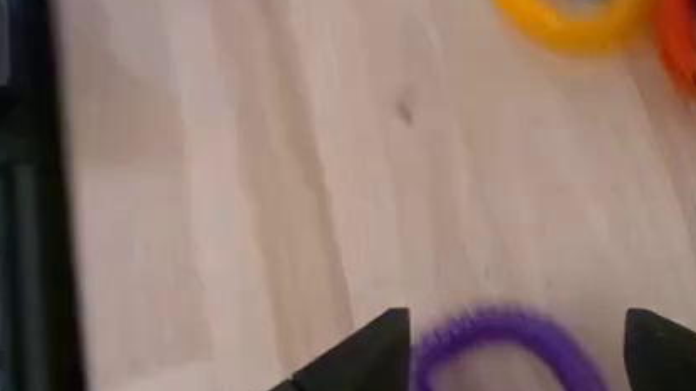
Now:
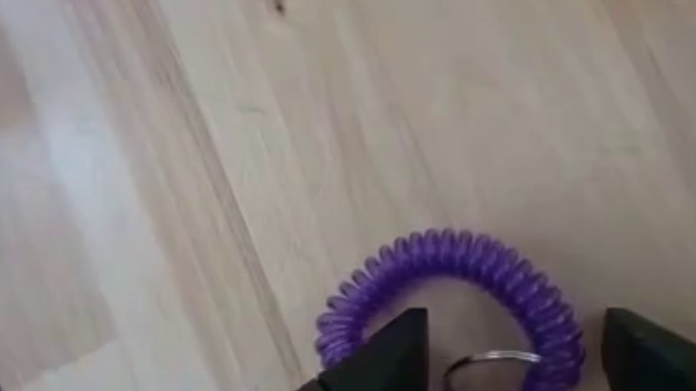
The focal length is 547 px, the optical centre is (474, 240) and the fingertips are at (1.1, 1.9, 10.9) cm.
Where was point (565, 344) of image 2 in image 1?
out of view
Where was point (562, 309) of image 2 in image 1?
[599, 382]
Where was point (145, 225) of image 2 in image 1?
[256, 266]
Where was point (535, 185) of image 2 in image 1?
[588, 272]
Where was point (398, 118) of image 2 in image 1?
[486, 207]
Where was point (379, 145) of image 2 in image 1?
[468, 226]
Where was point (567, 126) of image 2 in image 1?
[618, 232]
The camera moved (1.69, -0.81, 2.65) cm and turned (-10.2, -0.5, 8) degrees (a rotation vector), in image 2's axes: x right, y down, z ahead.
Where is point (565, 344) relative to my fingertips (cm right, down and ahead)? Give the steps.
In image 1: out of view, so can't triangulate
Depth by eye ≈ 9.6 cm
Right of the camera = (x − centre x) × depth / focal length = (565 − 474) × 9.6 / 547 = 1.6 cm
Down from the camera = (y − centre y) × depth / focal length = (344 − 240) × 9.6 / 547 = 1.8 cm
From the fingertips = (right, down, depth) − fingertips = (1.6, 1.8, 9.6) − (1.1, 1.9, 10.9) = (0.5, -0.1, -1.3) cm
Would the fingertips close on that exact spot? yes
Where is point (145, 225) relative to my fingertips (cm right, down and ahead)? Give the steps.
In image 1: (256, 266)
Lens distortion: small
Without the rotation = (256, 266) rotated by (10.2, 0.5, -8) degrees = (260, 199)
Parallax in x = 260 − 145 = 115 px
Pixels from centre = 260 − 474 = -214 px
Depth = (focal length × move right − pixels from centre × move ahead) / parallax = (547 × 1.69 − (-214) × 2.65) / 115 = (924.43 − (-567.1)) / 115 = 1491.53 / 115 = 13.0 cm
Right of the camera = (x − centre x) × depth / focal length = (145 − 474) × 13.0 / 547 = -7.8 cm
Down from the camera = (y − centre y) × depth / focal length = (225 − 240) × 13.0 / 547 = -0.4 cm
From the fingertips = (right, down, depth) − fingertips = (-7.8, -0.4, 13.0) − (1.1, 1.9, 10.9) = (-8.9, -2.3, 2.1) cm
Would the fingertips close on that exact spot? no
